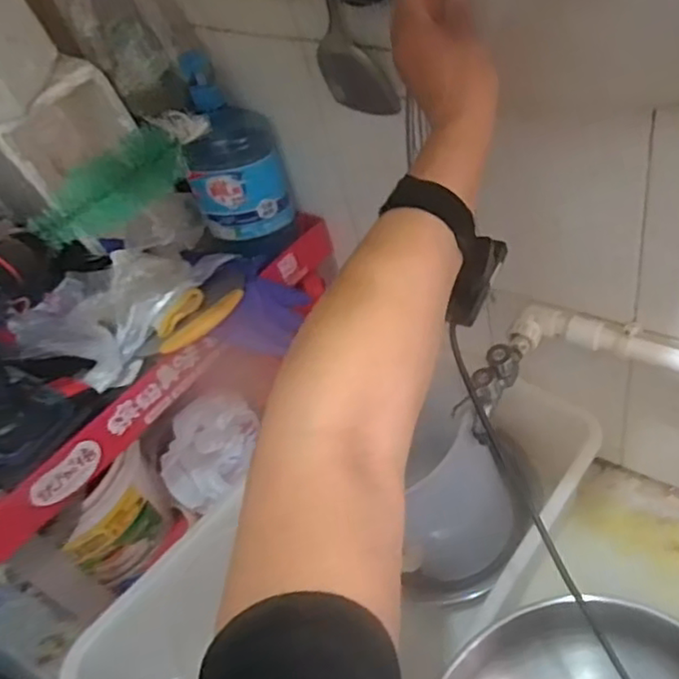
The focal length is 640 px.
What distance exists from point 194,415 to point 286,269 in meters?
0.26

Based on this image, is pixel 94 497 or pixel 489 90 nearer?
pixel 489 90

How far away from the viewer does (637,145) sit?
53.6 centimetres

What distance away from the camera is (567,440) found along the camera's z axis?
0.85m

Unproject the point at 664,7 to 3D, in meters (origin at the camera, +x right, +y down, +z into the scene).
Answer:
(0.251, -0.257, 0.436)

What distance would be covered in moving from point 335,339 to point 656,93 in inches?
14.66

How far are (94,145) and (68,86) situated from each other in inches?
7.13

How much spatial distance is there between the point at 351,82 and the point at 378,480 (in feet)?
1.66

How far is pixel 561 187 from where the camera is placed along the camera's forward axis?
24.53 inches

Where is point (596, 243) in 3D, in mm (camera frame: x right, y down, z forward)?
(280, -104, 638)

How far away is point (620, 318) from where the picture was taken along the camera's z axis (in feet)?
2.22

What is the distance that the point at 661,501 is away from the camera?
0.82 meters

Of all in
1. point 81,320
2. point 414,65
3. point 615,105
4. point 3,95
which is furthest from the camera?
point 81,320

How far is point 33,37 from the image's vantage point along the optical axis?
78.2cm

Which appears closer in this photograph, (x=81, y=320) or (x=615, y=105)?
(x=615, y=105)

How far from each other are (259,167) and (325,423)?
1.947ft

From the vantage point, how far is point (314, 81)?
29.31 inches

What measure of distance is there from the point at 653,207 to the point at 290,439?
1.465 feet

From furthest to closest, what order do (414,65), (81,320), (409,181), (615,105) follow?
(81,320) → (615,105) → (414,65) → (409,181)

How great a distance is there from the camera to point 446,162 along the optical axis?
1.309 ft

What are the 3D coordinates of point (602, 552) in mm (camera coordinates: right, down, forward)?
(348, 280, 789)

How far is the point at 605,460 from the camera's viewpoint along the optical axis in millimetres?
874
